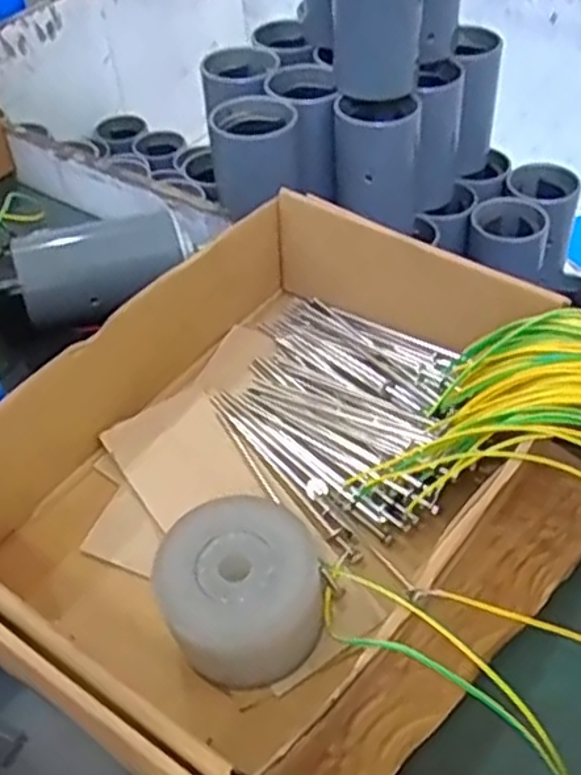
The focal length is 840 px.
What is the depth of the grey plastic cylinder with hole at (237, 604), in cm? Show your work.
Edges: (237, 496), (237, 689)
True span ≈ 10.8 cm
Span in the image = 689 − 496 = 193 px
Distance from the camera = focal length × true span / span in the image = 840 × 10.8 / 193 = 47.0 cm
